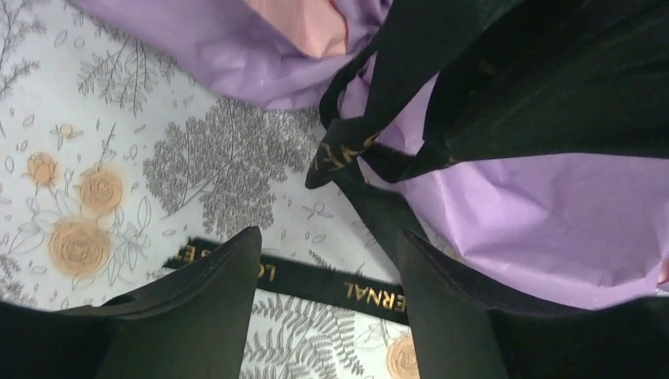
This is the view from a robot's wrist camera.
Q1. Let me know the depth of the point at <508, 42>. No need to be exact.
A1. 7 cm

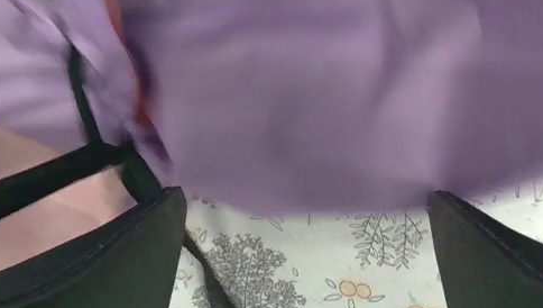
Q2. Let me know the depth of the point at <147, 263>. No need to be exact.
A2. 12 cm

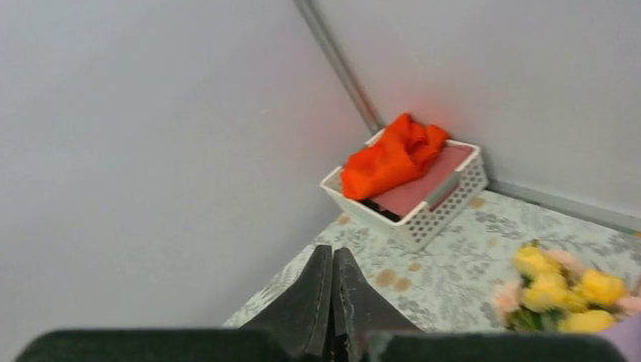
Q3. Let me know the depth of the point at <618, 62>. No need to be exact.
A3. 45 cm

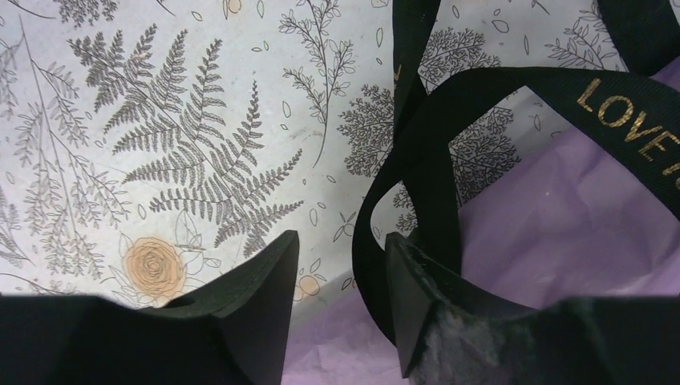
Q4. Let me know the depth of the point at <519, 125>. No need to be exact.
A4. 17 cm

